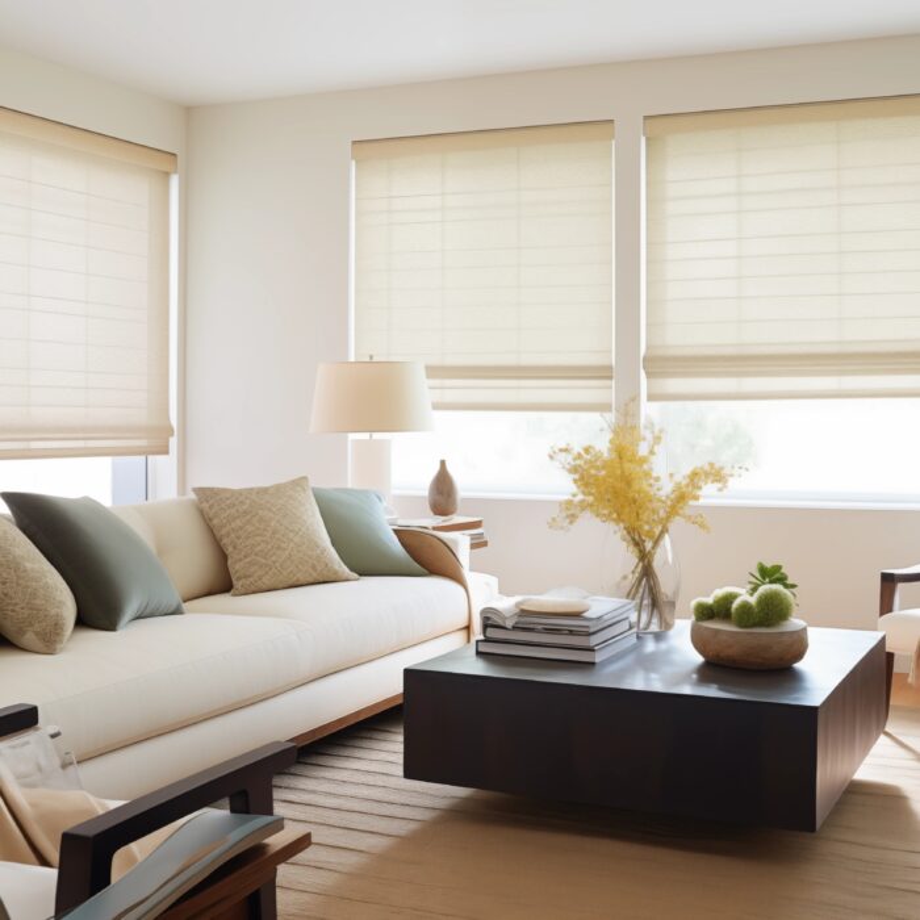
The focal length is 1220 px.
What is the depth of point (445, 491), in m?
5.82
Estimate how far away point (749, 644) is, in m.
3.38
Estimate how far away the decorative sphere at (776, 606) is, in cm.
338.7
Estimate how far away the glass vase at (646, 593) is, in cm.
401.2
